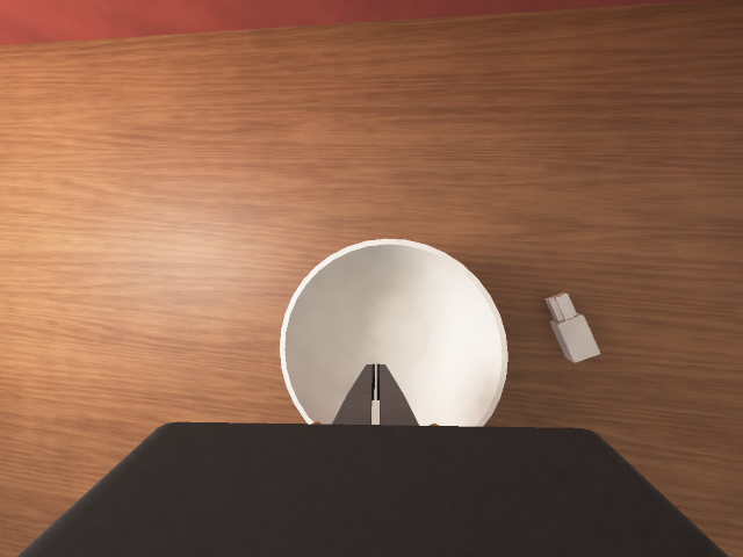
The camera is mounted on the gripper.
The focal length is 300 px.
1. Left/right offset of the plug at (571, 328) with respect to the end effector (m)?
Right by 0.121 m
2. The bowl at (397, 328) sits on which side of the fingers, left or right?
Right
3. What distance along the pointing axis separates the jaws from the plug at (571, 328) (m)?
0.034 m
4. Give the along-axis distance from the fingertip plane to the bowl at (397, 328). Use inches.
2.2 in
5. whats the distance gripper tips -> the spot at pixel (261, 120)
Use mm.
204 mm
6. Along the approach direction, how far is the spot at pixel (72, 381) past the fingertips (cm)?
9.1 cm
